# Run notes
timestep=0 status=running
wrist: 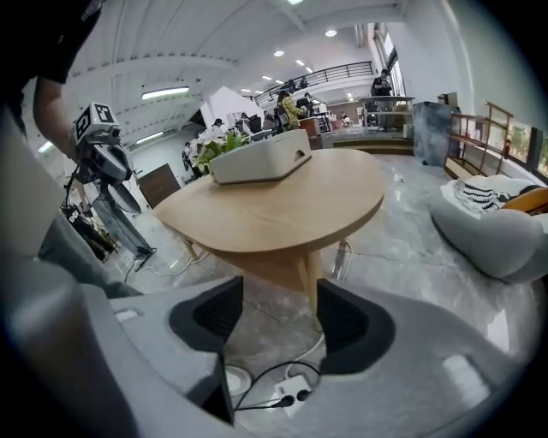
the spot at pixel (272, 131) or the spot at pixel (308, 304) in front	The spot at pixel (308, 304)
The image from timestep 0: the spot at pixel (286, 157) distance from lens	27.1 cm
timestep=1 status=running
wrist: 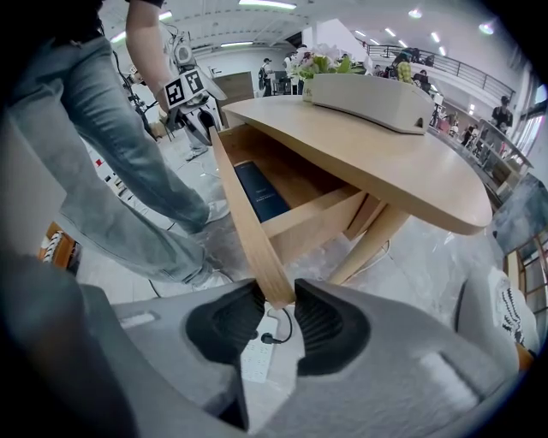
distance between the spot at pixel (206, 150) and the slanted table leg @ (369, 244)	163.8 cm
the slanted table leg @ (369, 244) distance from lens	17.7 cm
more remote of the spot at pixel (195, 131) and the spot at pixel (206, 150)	The spot at pixel (206, 150)
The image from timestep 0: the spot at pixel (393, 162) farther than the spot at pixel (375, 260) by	84.5 cm
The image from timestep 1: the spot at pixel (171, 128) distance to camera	26.1 cm
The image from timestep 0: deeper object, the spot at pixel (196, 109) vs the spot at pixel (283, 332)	The spot at pixel (196, 109)
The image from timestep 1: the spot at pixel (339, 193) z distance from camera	12.5 cm
